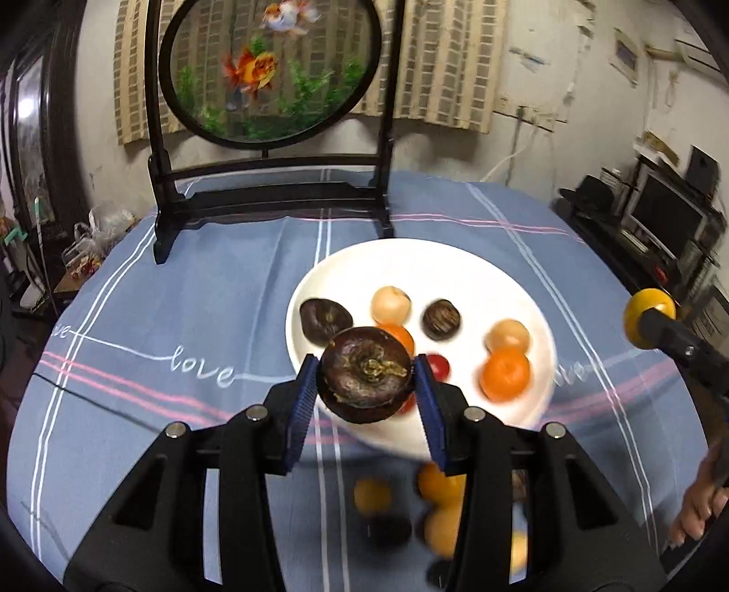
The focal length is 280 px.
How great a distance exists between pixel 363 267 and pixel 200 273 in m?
0.206

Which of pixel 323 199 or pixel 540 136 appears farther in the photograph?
pixel 540 136

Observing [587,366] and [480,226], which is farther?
[480,226]

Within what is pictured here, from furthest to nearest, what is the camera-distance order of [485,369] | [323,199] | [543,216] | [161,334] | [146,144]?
[146,144], [543,216], [323,199], [161,334], [485,369]

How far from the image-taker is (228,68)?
0.245m

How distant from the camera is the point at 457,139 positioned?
940 millimetres

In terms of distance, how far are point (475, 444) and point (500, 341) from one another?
0.626 feet

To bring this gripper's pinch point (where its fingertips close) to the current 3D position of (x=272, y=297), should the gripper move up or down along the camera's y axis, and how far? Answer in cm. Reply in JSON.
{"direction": "up", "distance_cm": 2.6}

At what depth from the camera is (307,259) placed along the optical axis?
34.8 cm

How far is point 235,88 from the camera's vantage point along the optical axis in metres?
0.268

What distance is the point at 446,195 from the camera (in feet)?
1.662

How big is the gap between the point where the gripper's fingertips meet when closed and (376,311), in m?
0.133

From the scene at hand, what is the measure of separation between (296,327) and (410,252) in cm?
17.0

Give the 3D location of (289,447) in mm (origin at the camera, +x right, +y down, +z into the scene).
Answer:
(-21, 44, 67)

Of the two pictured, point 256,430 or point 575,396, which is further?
point 575,396

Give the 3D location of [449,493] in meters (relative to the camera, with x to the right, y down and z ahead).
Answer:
(0.055, 0.132, 0.139)

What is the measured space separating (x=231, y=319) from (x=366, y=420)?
208mm

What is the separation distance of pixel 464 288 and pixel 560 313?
140 millimetres

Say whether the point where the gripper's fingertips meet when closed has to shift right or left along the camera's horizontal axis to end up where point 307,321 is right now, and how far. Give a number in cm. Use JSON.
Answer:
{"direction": "left", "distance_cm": 4.8}

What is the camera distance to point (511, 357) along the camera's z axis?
7.86 inches

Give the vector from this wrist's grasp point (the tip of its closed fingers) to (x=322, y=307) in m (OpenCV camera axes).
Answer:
(-0.036, -0.018, 0.112)

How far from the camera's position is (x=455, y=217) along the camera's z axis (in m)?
0.444

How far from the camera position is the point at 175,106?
10.03 inches

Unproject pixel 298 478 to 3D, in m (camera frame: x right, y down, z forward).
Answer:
(-0.047, 0.135, 0.162)

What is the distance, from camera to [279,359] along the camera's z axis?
0.235 metres

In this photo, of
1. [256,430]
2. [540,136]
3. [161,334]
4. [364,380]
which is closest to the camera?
[256,430]

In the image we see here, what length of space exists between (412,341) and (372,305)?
0.204 feet
